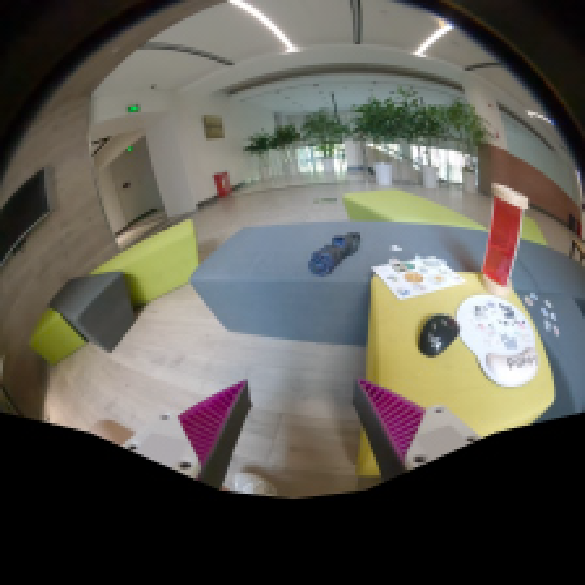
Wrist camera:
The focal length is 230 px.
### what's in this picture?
a gripper with two pink-ridged fingers faces some colourful block-shaped seats in a bright lobby, with a few small items set out on them.

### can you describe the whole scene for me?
it's a wide fisheye view of an indoor lounge with a pale wood-look floor and grey, green and yellow block-shaped furniture. a black mouse, a white patterned mat, a printed sheet and a tall red upright item are over on the right, and a dark blue bundled item lies on the grey block in the middle. tall green plants in white pots line the back, and there's a dark screen on the left wall.

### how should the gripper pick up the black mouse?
close the fingers gently on its left and right sides and lift it straight up, without pressing down on the buttons.

### dist pixel x=361, y=173 to pixel x=306, y=458? Give it in centimetres.
553.8

### the depth at the yellow table located at x=432, y=366? Give it in centimetres.
29.8

